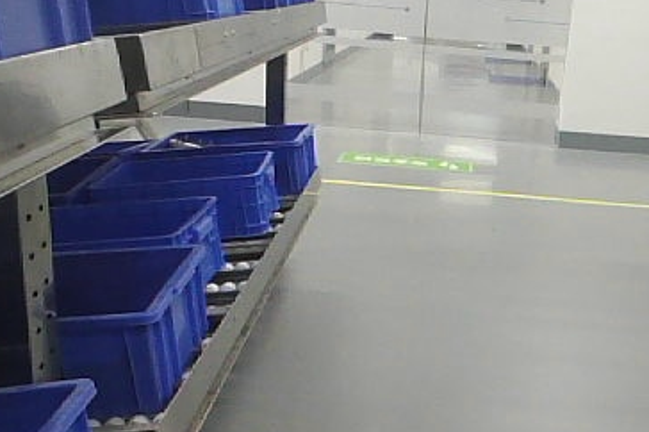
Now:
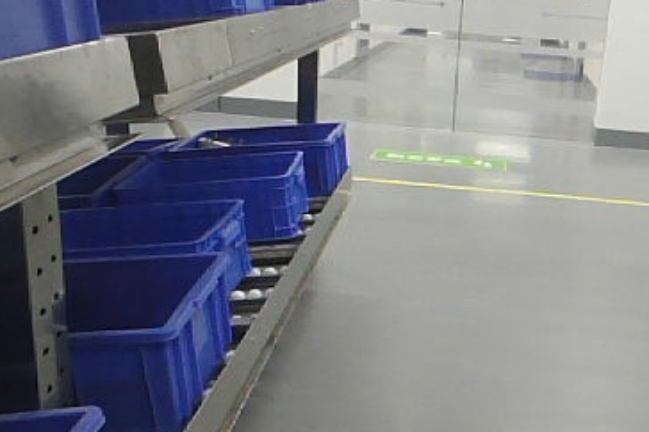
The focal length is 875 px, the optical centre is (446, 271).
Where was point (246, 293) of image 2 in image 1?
[220, 286]
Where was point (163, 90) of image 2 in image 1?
[146, 88]
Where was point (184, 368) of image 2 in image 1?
[165, 351]
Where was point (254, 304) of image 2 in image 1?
[227, 296]
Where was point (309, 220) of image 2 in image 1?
[279, 218]
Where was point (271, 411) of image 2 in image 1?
[245, 401]
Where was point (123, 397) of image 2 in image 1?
[108, 378]
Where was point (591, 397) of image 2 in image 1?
[552, 384]
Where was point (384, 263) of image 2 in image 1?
[353, 261]
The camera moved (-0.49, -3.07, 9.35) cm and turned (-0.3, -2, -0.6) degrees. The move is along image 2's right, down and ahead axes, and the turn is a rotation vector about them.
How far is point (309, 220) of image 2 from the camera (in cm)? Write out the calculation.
Match in image 1: (279, 218)
Lens distortion: small
Without the rotation = (279, 218) rotated by (0.3, 2, 0.6) degrees = (311, 212)
Shift in y = 212 - 220 = -8 px, too small to triangulate
Depth by eye ≈ 236.0 cm
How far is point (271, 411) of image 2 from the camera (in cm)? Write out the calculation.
Match in image 1: (245, 401)
Lens distortion: small
Without the rotation = (245, 401) rotated by (0.3, 2, 0.6) degrees = (276, 393)
Shift in y = 393 - 411 = -18 px
Pixels from centre = 393 - 271 = 122 px
Depth = (focal length * move down - pixels from centre * move ahead) / shift = (875 * (-3.07) - 122 * 9.35) / (-18) = (-2686.25 - 1140.7) / (-18) = -3826.95 / (-18) = 212.6 cm
